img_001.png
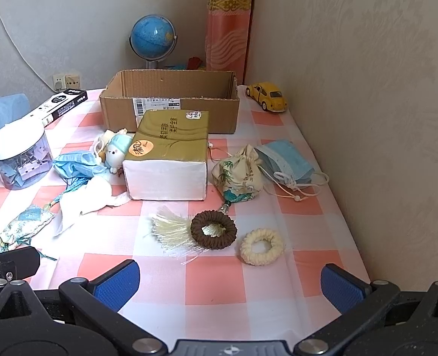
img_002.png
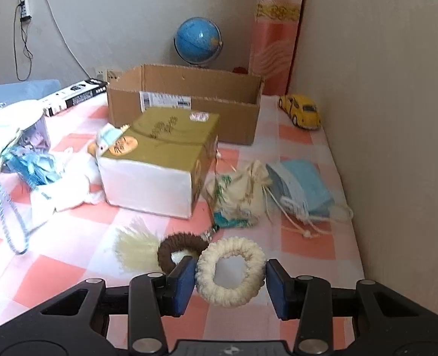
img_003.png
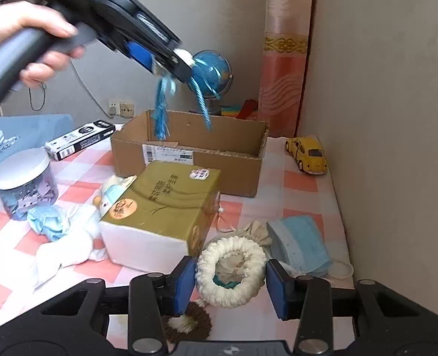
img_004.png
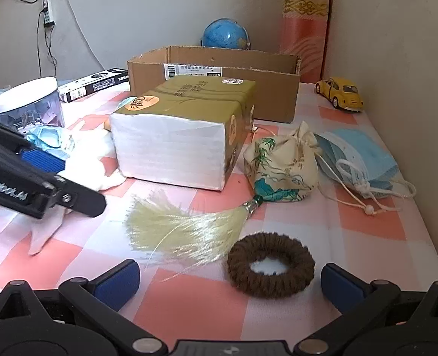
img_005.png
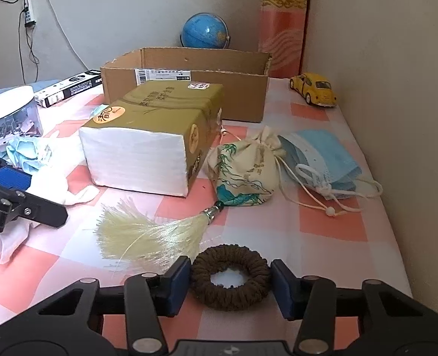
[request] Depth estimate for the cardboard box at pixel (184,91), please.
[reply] 27.1 centimetres
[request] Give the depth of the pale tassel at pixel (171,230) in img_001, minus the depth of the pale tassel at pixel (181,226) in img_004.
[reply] 11.2 centimetres
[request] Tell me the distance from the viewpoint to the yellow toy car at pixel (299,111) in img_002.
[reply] 46.8 centimetres
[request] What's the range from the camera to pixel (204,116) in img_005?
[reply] 24.6 centimetres
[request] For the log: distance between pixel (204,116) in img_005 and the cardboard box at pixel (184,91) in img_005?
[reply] 4.7 centimetres
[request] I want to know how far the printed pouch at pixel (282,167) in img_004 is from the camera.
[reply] 20.3 centimetres
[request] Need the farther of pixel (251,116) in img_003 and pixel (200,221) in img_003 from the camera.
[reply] Pixel (251,116) in img_003
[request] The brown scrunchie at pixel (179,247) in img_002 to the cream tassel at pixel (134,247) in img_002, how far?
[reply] 4.4 centimetres
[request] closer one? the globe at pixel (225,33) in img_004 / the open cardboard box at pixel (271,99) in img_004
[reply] The open cardboard box
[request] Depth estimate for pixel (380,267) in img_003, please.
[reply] 22.7 centimetres
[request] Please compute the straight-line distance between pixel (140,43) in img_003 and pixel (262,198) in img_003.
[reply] 26.6 centimetres
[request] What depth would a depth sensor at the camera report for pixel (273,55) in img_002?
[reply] 89.0 centimetres
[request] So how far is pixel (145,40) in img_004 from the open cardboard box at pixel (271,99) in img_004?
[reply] 124.3 centimetres
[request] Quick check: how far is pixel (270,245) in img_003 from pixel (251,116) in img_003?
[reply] 97.9 centimetres
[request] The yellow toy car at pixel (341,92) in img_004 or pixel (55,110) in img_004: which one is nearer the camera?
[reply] Pixel (55,110) in img_004
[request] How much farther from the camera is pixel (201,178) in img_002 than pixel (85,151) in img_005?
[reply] 7.0 centimetres
